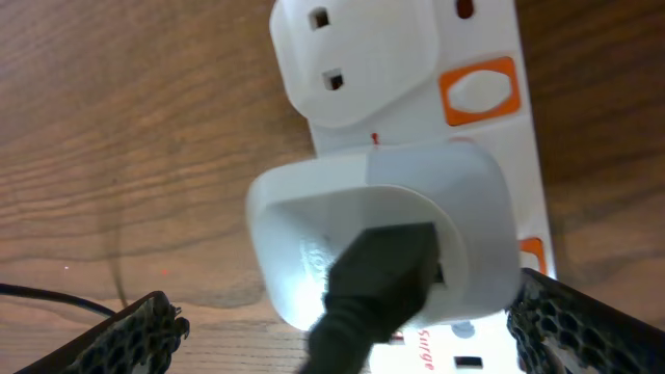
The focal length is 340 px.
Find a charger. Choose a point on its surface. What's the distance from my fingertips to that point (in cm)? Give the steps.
Where the fingertips would meet: pixel (328, 309), depth ≈ 9.5 cm
Charger: pixel (381, 274), depth ≈ 5.1 cm
Ahead = object depth − fingertip depth = 5.1 − 9.5 = -4.4 cm
Right of the fingertips ≈ 0.8 cm
Down from the fingertips ≈ -2.1 cm
Distance = √(ahead² + right² + down²) = √((-4.4)² + 0.8² + (-2.1)²) = 4.9 cm
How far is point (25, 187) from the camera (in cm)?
21.0
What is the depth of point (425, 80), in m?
0.094
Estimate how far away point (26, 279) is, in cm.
23.4
